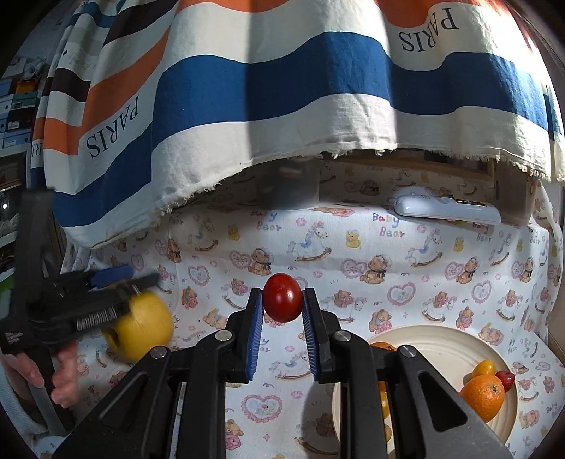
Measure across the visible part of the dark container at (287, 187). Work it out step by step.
True size ~ 7.7 cm
Edge pixels: (255, 183), (319, 183)
Size in pixels = 319 - 255 = 64 px
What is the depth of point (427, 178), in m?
0.291
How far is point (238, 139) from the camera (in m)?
0.169
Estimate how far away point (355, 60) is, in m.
0.122
